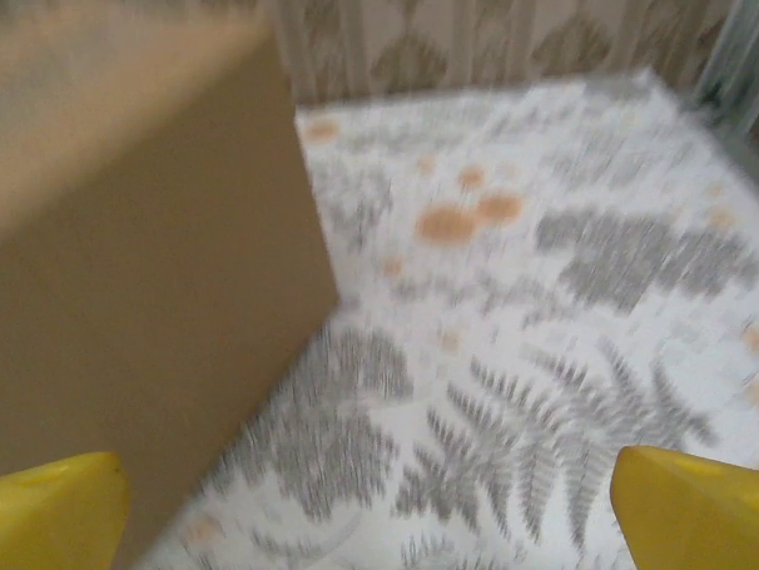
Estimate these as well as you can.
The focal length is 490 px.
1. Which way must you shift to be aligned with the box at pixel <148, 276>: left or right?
From what I can see, left.
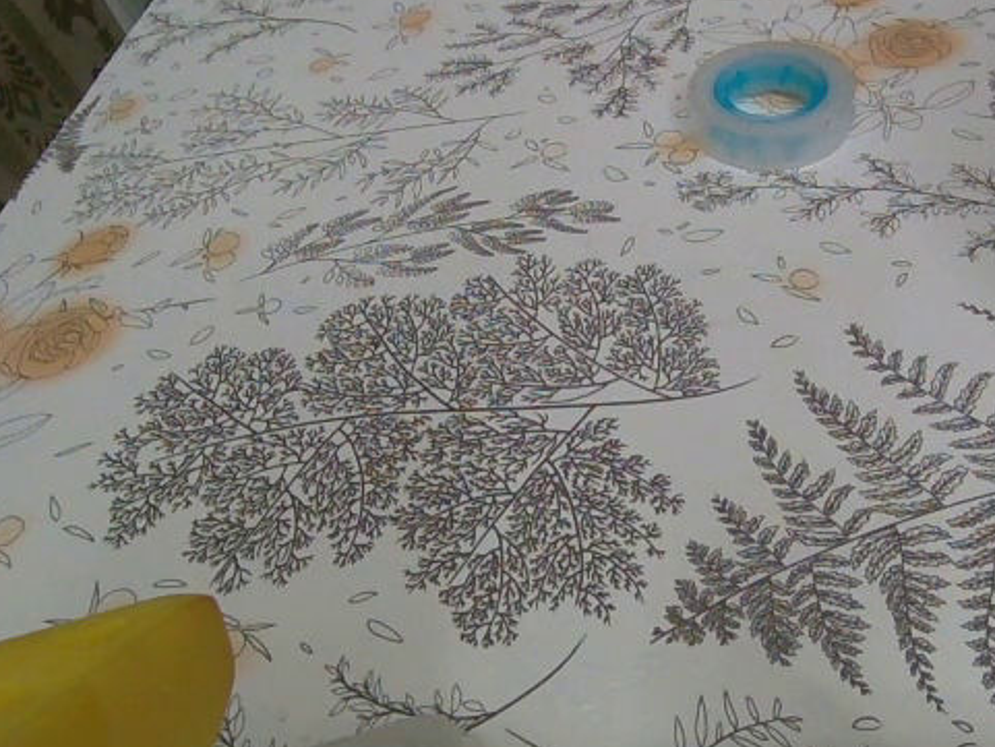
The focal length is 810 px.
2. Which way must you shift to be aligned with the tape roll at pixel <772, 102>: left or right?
From what I can see, right.
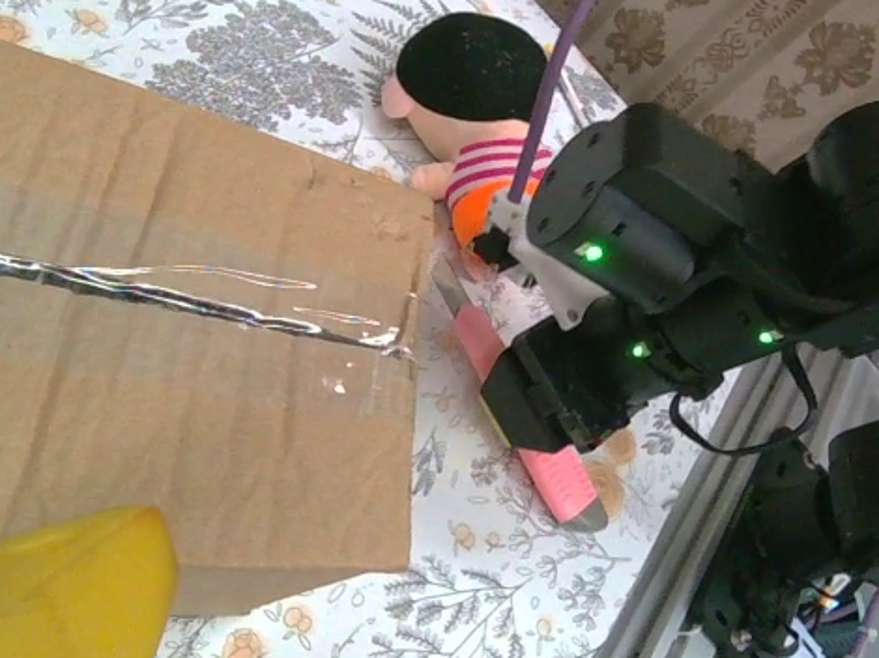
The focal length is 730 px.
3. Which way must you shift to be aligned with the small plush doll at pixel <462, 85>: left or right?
From what I can see, left.
